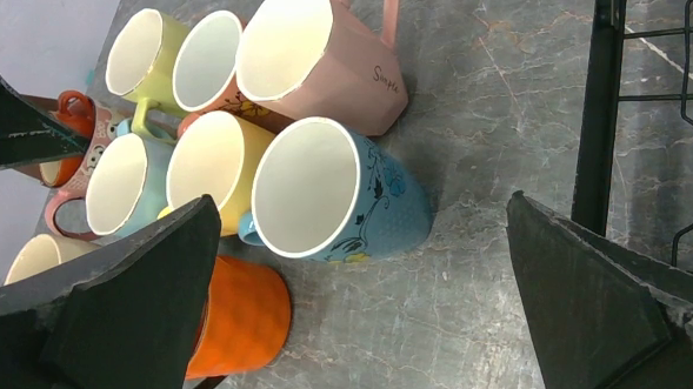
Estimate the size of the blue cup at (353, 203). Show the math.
Actual size ≈ 11.8 cm
Edge pixels: (256, 171), (429, 228)
Apparent size = √((429 - 256)² + (228 - 171)²) = 182 px
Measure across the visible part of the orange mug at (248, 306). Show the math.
Actual size ≈ 7.8 cm
Edge pixels: (231, 373), (260, 265)
Apparent size = √((260 - 231)² + (373 - 265)²) = 112 px
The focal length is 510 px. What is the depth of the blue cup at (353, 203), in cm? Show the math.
Distance = focal length · actual size / apparent size = 510 · 11.8 / 182 = 33.1 cm
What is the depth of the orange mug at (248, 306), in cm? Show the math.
Distance = focal length · actual size / apparent size = 510 · 7.8 / 112 = 35.5 cm
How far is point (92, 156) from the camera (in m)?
0.428
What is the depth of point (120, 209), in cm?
39.1
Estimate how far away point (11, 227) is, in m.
0.761
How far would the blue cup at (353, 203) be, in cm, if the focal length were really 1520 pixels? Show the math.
Distance = focal length · actual size / apparent size = 1520 · 11.8 / 182 = 98.5 cm
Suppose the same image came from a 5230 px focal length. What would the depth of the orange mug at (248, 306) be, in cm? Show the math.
Distance = focal length · actual size / apparent size = 5230 · 7.8 / 112 = 364.2 cm
